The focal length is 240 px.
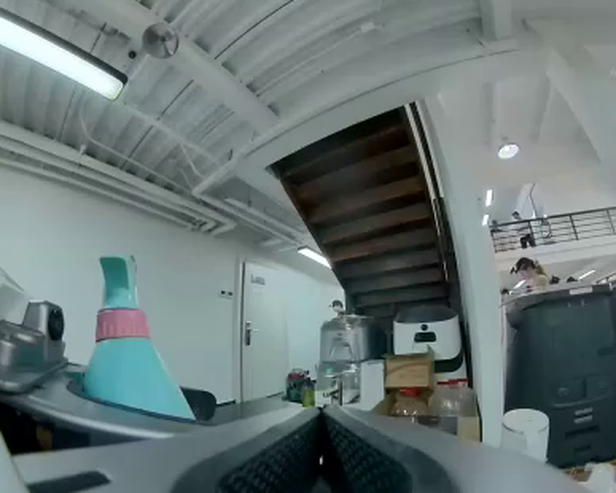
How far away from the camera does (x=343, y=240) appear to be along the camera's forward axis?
262.1cm

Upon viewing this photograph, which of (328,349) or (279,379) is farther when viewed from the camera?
(279,379)

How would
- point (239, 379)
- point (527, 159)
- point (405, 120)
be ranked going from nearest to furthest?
1. point (405, 120)
2. point (239, 379)
3. point (527, 159)

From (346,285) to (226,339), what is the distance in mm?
1722

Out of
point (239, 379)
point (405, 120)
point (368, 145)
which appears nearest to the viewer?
point (405, 120)

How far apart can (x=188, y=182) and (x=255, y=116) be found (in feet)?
3.89

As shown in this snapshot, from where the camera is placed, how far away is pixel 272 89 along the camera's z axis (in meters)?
1.71

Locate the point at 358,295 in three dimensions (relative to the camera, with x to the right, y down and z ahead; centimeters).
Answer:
(67.8, 63.9, 310.6)

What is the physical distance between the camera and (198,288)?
2835mm

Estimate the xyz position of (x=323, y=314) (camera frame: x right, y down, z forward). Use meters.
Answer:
(0.310, 1.344, 4.651)

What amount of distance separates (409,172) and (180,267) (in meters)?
2.66

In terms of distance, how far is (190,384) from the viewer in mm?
2361

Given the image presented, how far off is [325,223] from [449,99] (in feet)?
11.31

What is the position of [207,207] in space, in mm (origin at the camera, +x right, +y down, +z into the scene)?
(-1161, -472, 2756)

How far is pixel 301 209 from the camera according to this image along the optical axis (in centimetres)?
249.1

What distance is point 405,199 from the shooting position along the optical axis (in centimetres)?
218.2

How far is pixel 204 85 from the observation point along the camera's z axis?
1503 millimetres

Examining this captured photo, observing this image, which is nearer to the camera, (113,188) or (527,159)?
(113,188)

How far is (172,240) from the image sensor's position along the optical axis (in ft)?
9.00

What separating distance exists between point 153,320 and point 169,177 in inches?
62.15

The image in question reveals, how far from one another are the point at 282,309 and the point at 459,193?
10.694ft

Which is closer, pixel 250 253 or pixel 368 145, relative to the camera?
pixel 368 145

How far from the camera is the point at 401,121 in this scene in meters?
1.75
